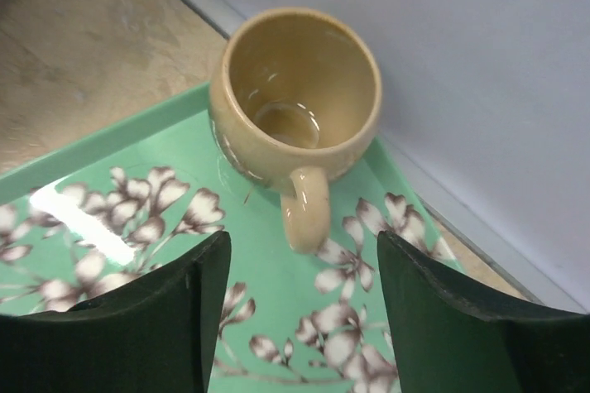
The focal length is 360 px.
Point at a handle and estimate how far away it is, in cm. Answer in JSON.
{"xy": [307, 206], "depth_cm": 18.4}
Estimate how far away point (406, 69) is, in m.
0.23
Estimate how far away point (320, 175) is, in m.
0.19
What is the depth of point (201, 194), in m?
0.25
